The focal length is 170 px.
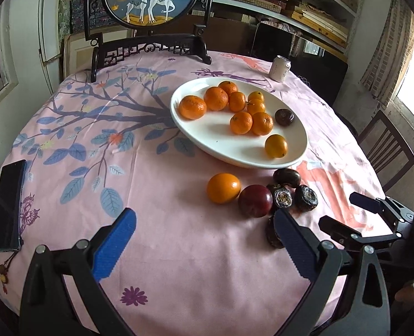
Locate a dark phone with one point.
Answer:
(9, 203)

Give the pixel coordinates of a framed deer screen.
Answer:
(151, 3)

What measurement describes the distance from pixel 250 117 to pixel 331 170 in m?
0.197

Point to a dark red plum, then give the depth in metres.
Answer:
[255,201], 0.181 metres

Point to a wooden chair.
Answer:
[384, 148]

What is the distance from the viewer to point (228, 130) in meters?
0.282

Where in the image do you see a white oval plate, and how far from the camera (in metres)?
(232,150), 0.254 metres

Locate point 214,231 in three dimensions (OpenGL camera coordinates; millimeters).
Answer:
(9, -71, -183)

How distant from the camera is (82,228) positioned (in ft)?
0.490

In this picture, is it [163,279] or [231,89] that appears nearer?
[163,279]

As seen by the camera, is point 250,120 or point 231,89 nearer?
point 250,120

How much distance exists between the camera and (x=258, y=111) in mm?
302

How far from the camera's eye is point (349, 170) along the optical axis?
28.4cm

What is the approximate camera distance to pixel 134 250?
0.152 m

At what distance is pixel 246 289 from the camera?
5.66 inches

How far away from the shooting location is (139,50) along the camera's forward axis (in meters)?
0.415

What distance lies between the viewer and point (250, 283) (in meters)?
0.148

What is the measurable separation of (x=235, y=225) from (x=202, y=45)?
0.565 meters

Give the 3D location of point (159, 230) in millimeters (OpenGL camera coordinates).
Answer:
(-51, -68, -172)

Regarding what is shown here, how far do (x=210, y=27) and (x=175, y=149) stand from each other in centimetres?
114.4

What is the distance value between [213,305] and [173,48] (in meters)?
0.651

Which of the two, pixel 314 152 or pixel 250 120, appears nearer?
pixel 250 120
